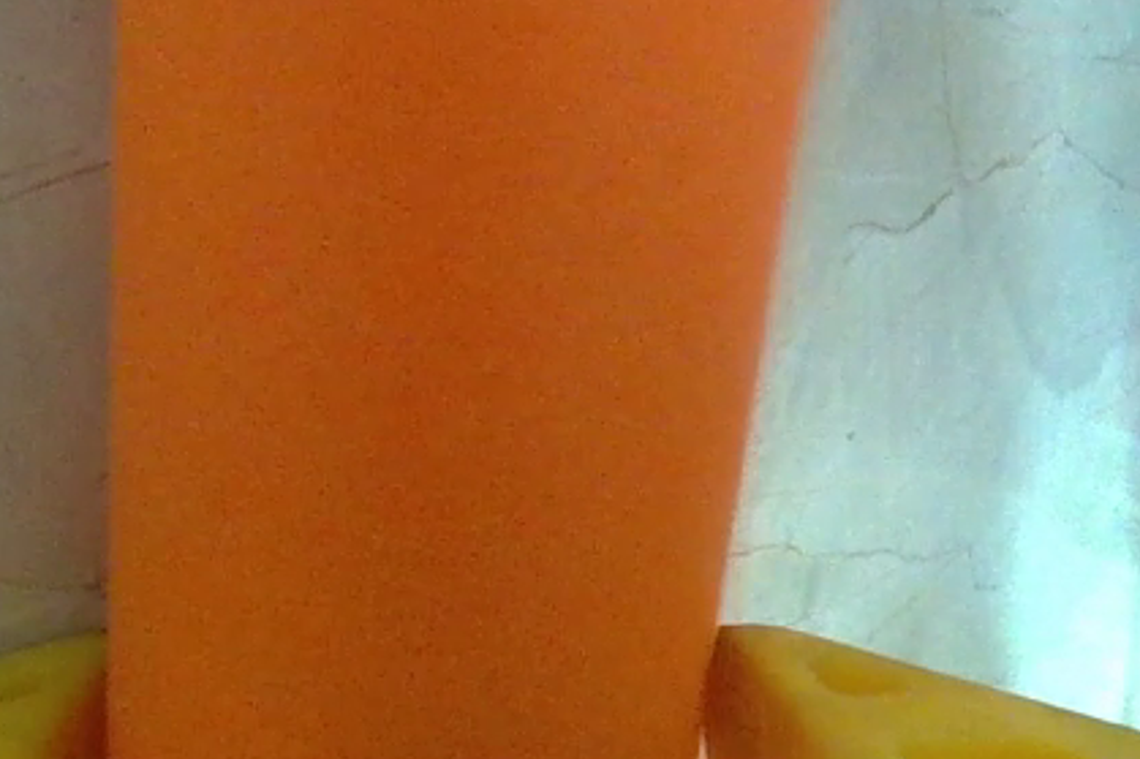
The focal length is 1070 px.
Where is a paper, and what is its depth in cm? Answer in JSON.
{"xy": [455, 251], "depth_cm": 6.8}
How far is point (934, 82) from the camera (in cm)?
15.8
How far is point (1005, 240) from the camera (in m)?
0.190
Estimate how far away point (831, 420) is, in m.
0.165
